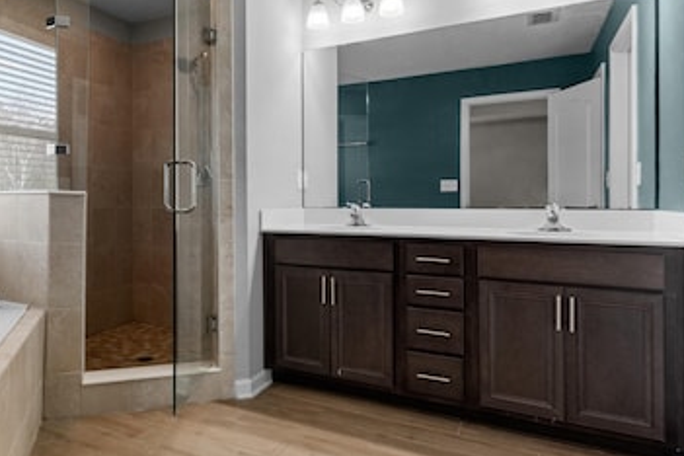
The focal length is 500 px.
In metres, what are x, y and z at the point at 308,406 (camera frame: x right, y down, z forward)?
(-0.19, 0.86, 2.49)

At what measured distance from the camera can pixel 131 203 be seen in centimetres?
360

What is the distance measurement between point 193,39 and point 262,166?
75cm

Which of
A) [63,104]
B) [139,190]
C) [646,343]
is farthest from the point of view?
[139,190]

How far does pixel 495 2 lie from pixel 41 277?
8.78ft

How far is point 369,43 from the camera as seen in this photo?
3.01m

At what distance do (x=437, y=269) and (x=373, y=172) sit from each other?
2.79ft

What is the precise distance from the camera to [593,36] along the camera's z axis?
2.68m

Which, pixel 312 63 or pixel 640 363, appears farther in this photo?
pixel 312 63

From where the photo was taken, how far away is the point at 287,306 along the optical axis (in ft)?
8.80

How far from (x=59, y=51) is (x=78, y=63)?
0.14 meters

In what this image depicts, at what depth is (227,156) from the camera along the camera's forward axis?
97.9 inches

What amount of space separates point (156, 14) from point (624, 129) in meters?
3.05

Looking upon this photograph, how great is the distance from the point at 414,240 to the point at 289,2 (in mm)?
1642

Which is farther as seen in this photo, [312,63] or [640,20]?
[312,63]

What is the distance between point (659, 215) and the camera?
250 cm

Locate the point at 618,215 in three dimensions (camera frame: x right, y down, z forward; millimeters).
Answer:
(1240, -70, 2659)

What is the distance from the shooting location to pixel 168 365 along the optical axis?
252cm

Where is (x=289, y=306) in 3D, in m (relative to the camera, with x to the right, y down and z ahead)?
(-0.30, 0.41, 2.68)

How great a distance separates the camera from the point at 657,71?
96.7 inches

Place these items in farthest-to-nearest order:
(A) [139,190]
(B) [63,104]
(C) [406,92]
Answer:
(A) [139,190]
(C) [406,92]
(B) [63,104]

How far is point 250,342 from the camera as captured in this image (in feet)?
8.54
